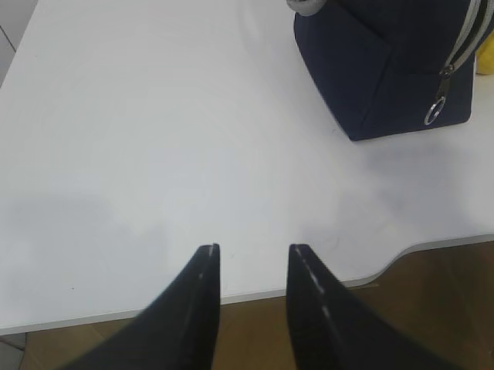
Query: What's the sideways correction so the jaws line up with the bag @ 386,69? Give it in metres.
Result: Right 0.120 metres.
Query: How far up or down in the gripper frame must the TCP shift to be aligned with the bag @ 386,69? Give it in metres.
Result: Up 0.039 metres.
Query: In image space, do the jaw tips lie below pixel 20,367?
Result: No.
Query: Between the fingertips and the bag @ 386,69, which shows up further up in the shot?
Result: The bag @ 386,69.
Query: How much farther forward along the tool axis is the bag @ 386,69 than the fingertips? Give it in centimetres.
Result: 25.3 centimetres.
